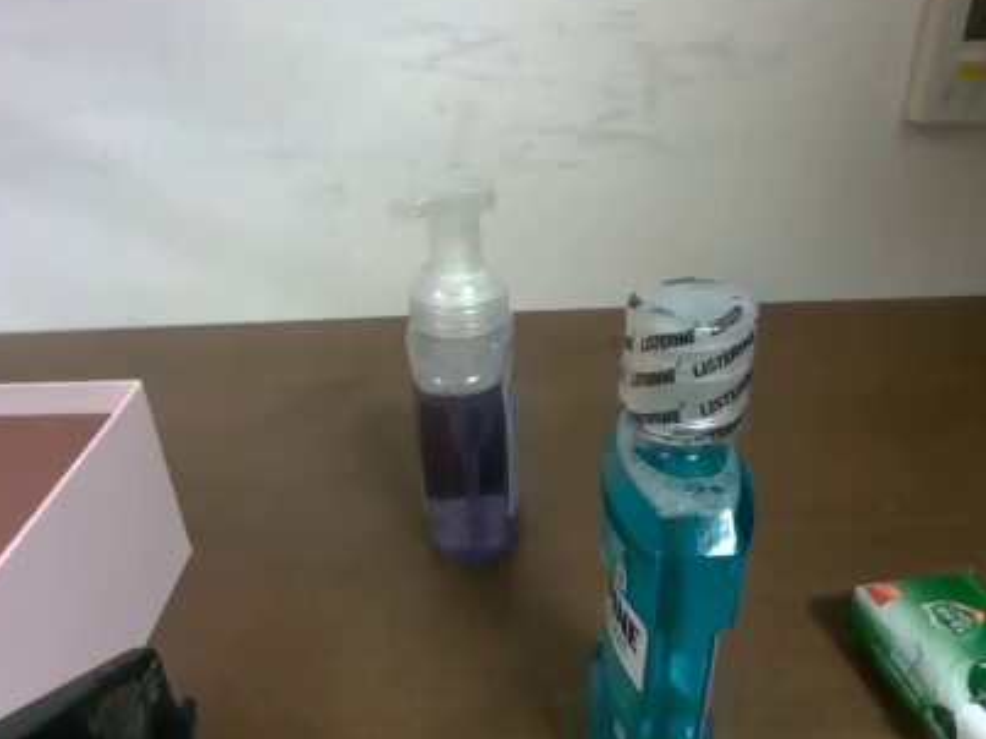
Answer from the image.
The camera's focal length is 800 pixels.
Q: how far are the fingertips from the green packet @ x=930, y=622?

24.8 cm from the fingertips.

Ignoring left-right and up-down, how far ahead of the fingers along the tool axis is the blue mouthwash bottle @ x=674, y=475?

9.4 cm in the pointing direction.

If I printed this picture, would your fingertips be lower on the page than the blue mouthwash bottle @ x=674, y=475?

Yes.

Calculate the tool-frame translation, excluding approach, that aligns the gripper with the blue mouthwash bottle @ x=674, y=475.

The sideways and vertical offset from the gripper's axis to the blue mouthwash bottle @ x=674, y=475 is 2.9 cm right and 2.4 cm down.

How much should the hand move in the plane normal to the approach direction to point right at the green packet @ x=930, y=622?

Aligning the claw with the green packet @ x=930, y=622 in the end effector's frame takes 14.0 cm right and 12.5 cm down.

